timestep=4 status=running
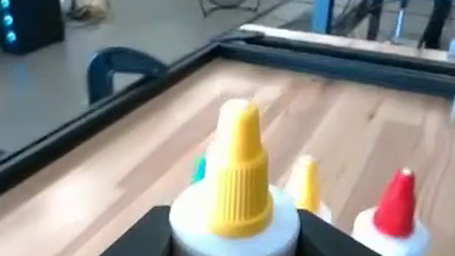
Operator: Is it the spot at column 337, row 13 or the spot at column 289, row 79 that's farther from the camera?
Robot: the spot at column 337, row 13
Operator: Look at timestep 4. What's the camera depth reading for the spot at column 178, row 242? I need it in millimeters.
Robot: approximately 87 mm
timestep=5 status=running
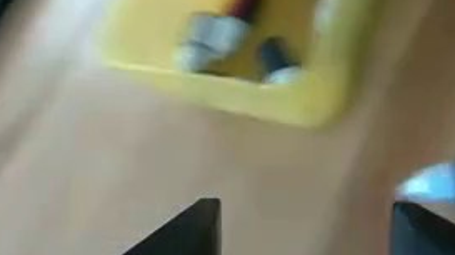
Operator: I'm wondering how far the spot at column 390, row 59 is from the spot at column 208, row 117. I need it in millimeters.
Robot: approximately 114 mm
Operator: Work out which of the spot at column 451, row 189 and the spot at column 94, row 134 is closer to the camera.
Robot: the spot at column 451, row 189
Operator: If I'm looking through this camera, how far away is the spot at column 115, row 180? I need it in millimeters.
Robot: approximately 349 mm
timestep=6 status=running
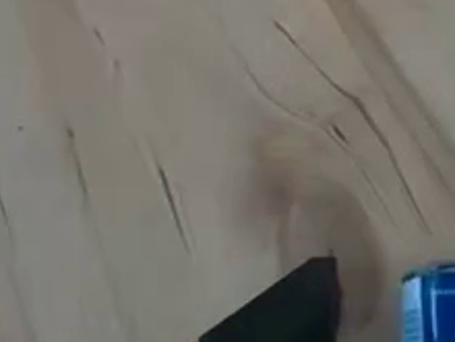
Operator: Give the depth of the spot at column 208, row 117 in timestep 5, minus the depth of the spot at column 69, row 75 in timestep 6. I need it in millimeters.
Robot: 209 mm
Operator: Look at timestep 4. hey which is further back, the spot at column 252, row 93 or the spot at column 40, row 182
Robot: the spot at column 252, row 93
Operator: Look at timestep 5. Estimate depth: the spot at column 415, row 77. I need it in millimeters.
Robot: approximately 286 mm
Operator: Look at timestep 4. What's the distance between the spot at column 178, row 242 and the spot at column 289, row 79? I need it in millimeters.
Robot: approximately 528 mm
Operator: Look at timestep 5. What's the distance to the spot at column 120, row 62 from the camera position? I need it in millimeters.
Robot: approximately 310 mm
